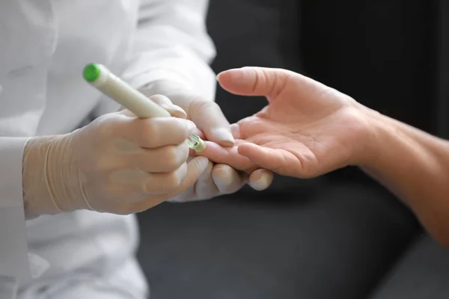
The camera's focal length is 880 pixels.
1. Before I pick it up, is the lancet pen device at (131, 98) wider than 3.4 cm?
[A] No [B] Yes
[A] No
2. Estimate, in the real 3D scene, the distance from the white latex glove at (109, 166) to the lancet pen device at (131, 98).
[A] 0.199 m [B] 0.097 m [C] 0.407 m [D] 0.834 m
[B] 0.097 m
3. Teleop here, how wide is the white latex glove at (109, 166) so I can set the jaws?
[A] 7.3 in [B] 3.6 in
[B] 3.6 in
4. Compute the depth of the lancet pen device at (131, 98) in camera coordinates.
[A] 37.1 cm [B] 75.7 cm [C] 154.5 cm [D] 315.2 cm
[B] 75.7 cm
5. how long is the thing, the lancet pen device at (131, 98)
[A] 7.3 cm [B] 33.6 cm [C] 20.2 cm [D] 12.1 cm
[D] 12.1 cm
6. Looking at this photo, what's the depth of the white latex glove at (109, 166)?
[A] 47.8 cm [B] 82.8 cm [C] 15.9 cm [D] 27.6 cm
[B] 82.8 cm
